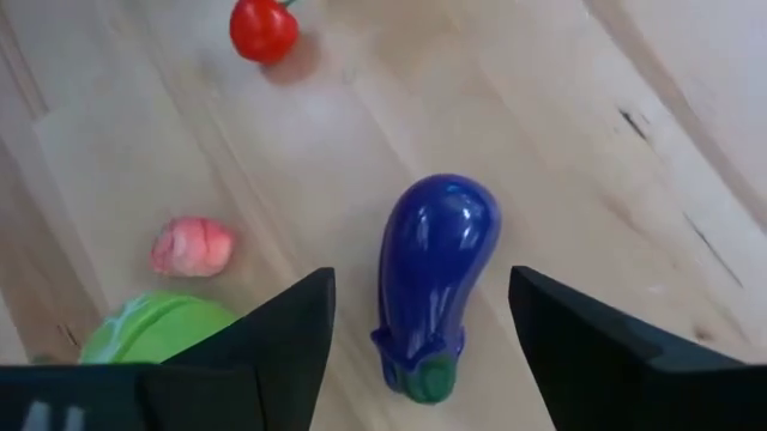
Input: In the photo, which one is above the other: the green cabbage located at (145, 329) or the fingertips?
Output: The fingertips
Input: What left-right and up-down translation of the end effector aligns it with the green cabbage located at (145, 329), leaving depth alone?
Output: Left by 8.4 cm, then down by 1.7 cm
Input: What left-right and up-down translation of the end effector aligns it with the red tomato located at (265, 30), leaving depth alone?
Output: Left by 5.7 cm, then up by 7.0 cm
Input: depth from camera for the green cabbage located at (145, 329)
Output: 11.6 cm
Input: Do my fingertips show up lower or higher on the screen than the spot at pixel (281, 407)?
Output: Higher
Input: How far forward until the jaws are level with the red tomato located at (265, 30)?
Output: 6.4 cm
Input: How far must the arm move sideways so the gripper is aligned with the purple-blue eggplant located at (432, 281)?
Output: Right by 0.2 cm
